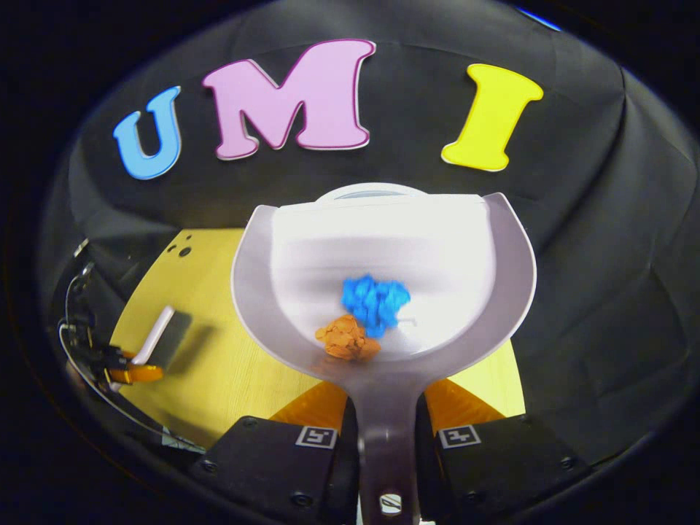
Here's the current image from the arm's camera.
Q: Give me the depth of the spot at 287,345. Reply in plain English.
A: Close to 0.134 meters.
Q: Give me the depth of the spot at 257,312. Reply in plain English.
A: Close to 0.145 meters.
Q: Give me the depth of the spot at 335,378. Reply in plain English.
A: Close to 0.112 meters.
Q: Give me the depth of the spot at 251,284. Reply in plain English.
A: Close to 0.157 meters.
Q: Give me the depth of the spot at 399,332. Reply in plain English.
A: Close to 0.145 meters.
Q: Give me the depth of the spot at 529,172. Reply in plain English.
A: Close to 0.365 meters.
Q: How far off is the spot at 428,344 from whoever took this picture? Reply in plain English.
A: Estimated at 0.136 meters.
